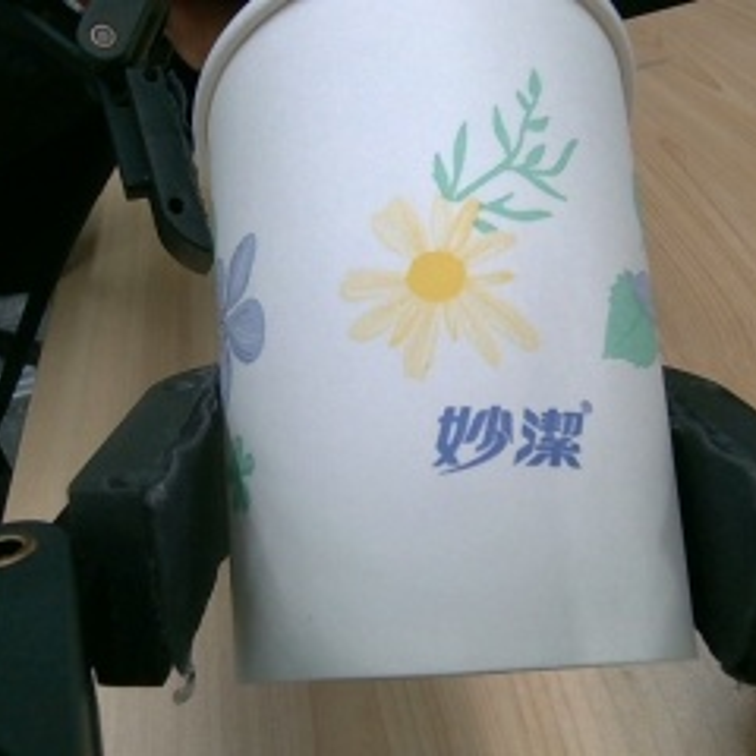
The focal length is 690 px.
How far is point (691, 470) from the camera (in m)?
0.081
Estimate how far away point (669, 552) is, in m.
0.076
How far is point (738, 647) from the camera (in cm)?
7.3
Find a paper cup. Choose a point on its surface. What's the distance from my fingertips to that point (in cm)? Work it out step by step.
Where the fingertips would meet: at (427, 417), depth ≈ 11.2 cm
Paper cup: at (455, 527), depth ≈ 7.0 cm
Ahead = object depth - fingertip depth = 7.0 - 11.2 = -4.2 cm
Right of the fingertips ≈ 0.0 cm
Down from the fingertips ≈ 0.9 cm
Distance = sqrt(ahead^2 + right^2 + down^2) = sqrt((-4.2)^2 + 0.0^2 + 0.9^2) = 4.3 cm
